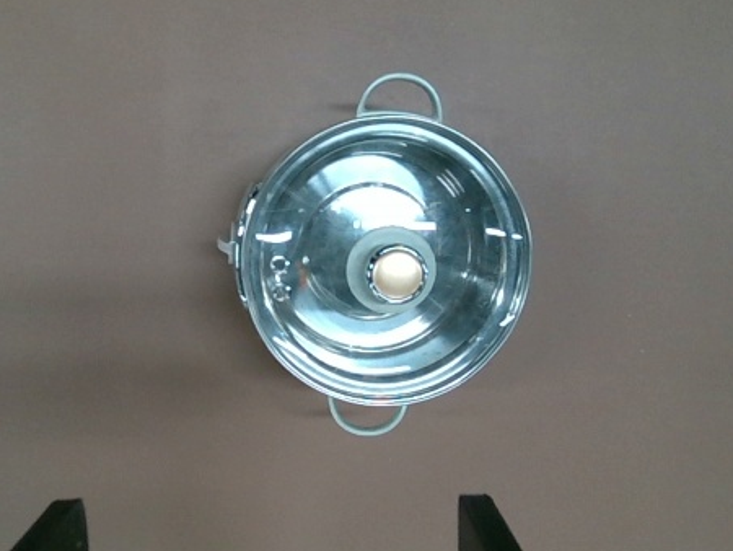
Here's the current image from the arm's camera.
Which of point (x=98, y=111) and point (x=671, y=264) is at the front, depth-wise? Point (x=98, y=111)
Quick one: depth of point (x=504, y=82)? 25.3 inches
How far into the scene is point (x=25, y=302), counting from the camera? 24.3 inches
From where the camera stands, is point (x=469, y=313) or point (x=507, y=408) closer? Point (x=469, y=313)
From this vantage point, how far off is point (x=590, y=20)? 25.3 inches
